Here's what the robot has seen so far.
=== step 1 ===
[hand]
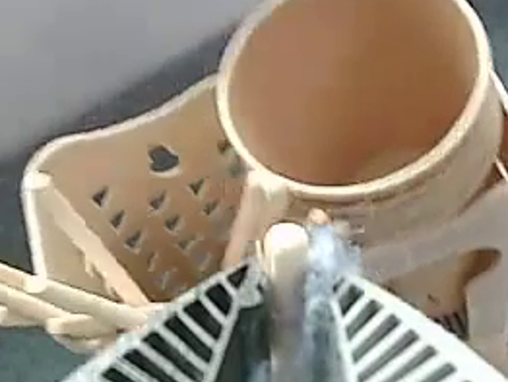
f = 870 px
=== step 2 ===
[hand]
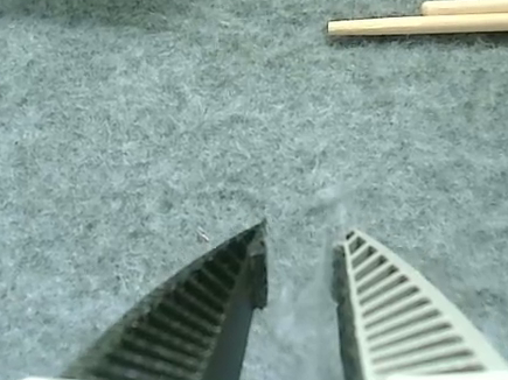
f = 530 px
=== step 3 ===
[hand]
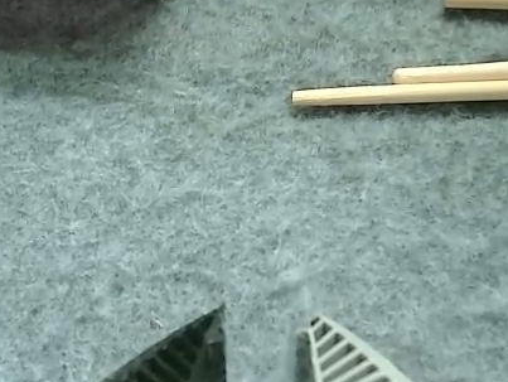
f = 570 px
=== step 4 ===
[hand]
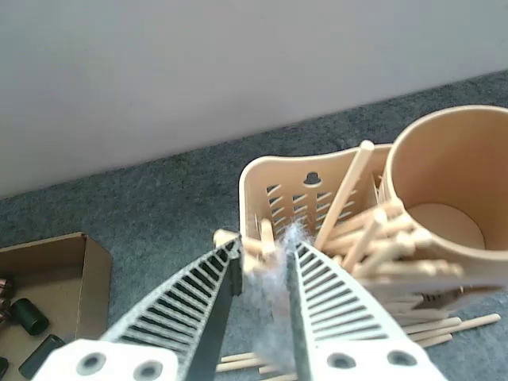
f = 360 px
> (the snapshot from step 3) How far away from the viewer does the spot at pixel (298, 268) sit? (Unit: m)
That's 0.162 m.
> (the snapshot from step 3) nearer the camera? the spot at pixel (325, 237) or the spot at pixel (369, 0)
Closer: the spot at pixel (325, 237)
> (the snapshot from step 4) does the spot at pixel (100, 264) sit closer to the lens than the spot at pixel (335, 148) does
yes
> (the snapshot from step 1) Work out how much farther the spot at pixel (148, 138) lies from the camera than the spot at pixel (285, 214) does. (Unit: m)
The spot at pixel (148, 138) sits 0.064 m further back.
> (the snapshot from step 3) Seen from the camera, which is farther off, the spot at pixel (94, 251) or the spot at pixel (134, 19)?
Probably the spot at pixel (134, 19).
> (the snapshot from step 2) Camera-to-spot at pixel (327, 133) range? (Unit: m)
About 0.167 m from the camera.
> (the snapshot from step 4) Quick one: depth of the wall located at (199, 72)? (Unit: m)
Roughly 0.354 m.
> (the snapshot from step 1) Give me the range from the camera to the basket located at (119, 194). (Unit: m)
Around 0.308 m.
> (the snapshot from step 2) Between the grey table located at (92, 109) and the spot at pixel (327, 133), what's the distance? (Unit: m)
Best guess: 0.084 m.
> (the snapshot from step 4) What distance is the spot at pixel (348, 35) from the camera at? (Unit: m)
0.352 m.
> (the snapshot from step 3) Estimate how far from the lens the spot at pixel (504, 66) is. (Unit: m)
That's 0.170 m.
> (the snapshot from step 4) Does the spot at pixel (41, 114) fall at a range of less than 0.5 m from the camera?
yes
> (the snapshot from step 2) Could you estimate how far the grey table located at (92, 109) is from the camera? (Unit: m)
That's 0.188 m.
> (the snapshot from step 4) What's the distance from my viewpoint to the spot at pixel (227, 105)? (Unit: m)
Somewhere near 0.395 m.
